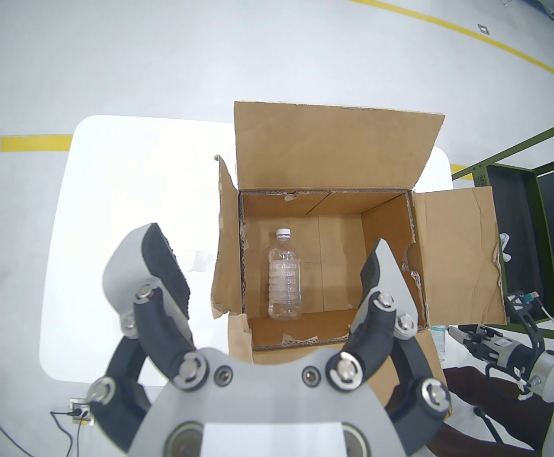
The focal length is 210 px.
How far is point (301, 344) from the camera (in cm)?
29.6
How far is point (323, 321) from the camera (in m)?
0.392
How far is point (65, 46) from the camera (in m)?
1.107
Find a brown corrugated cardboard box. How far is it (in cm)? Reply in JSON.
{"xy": [335, 175], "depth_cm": 32.4}
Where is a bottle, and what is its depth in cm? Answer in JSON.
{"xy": [285, 299], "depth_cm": 40.4}
